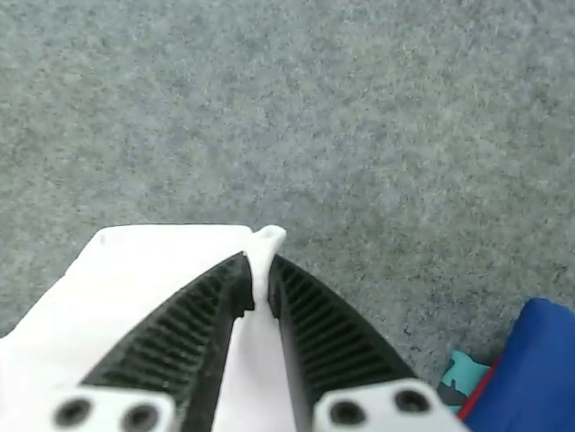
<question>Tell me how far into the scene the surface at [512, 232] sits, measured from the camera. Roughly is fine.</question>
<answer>About 0.19m from the camera.</answer>
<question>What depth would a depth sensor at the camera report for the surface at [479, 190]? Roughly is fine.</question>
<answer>That's 0.19m.</answer>
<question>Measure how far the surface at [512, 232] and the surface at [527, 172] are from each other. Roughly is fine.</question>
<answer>Just about 0.03m.</answer>
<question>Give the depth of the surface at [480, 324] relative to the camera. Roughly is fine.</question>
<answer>About 0.19m.</answer>
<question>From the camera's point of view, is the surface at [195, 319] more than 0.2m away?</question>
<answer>No.</answer>
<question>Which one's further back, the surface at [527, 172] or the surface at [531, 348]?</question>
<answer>The surface at [527, 172] sits farther back.</answer>
